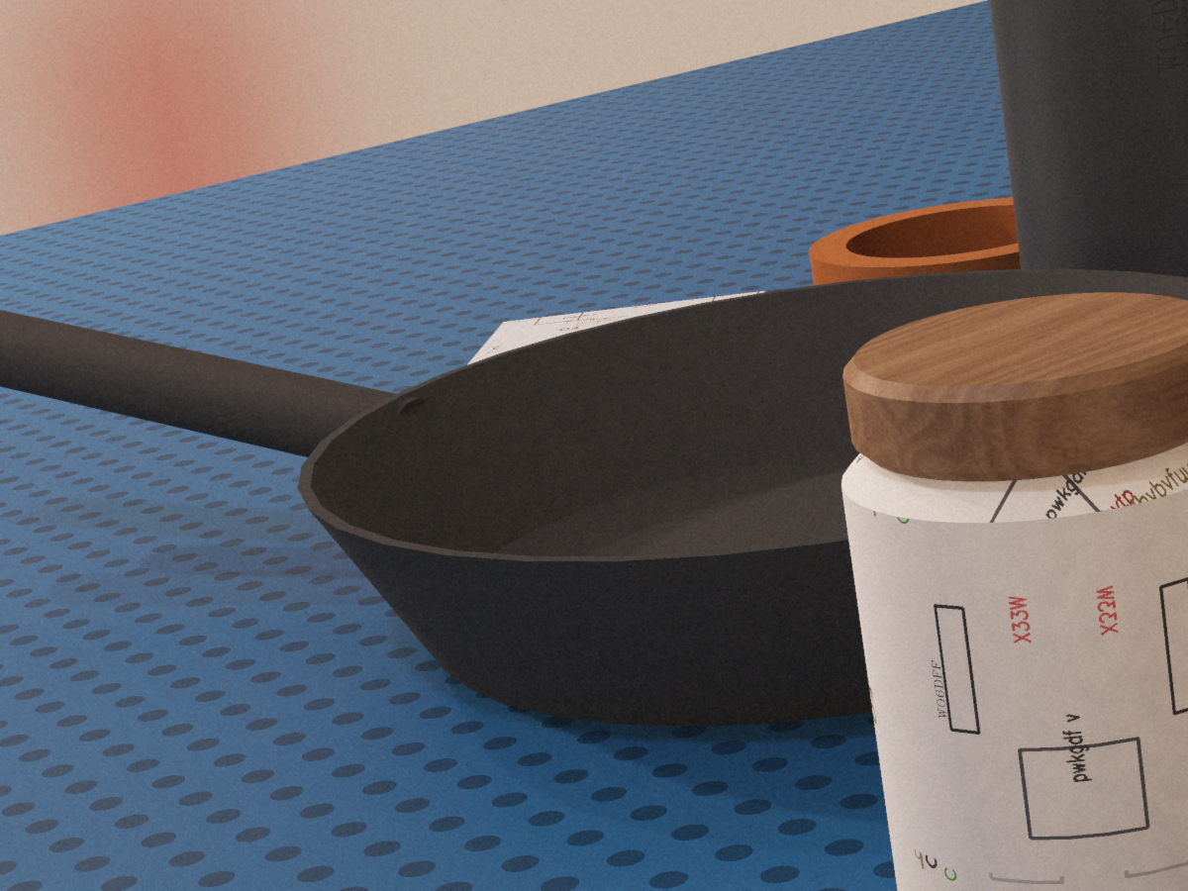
Q: If I'm looking through this camera, how far away is the spot at pixel (1156, 18) (centimeters)? Just the number.
A: 73.6
Q: Depth to the spot at pixel (585, 282), please. Use centimeters. Just the number.
A: 103.2
Q: When you look at this picture and think about how far things are from the camera, which would you say is nearer, the spot at pixel (252, 281) or the spot at pixel (876, 567)?
A: spot at pixel (876, 567)
Q: Give the depth of the spot at pixel (1180, 742) relative to the camera. Use centimeters. Just the number.
A: 40.7
Q: At what distance from the camera does the spot at pixel (852, 866) appear (centimeters)? Just the number.
A: 47.7
Q: Tell me the distance from the viewpoint to the spot at pixel (896, 383). Use centimeters. Just the number.
A: 40.7
